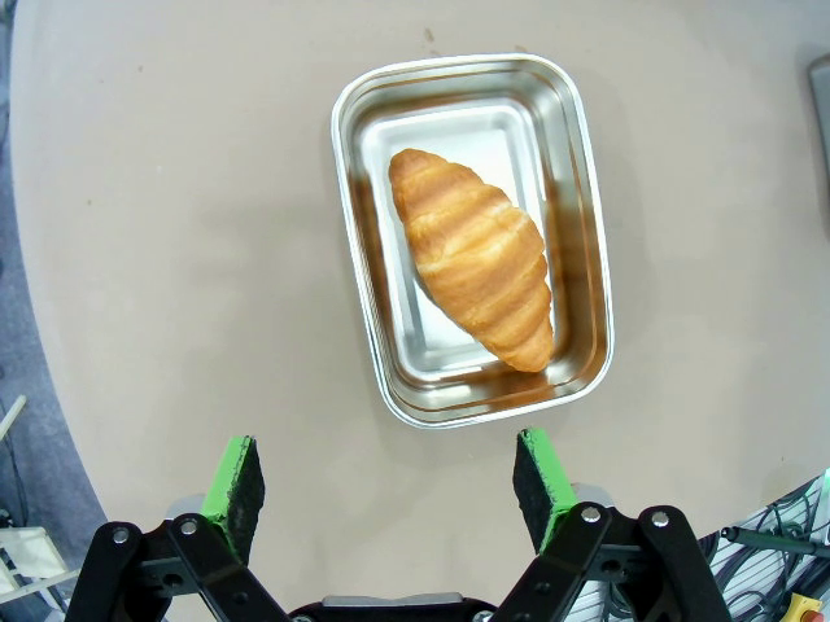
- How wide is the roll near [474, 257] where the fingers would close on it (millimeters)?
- Around 70 millimeters
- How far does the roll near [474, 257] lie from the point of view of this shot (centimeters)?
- Around 25 centimeters
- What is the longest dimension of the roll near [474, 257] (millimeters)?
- Around 136 millimeters
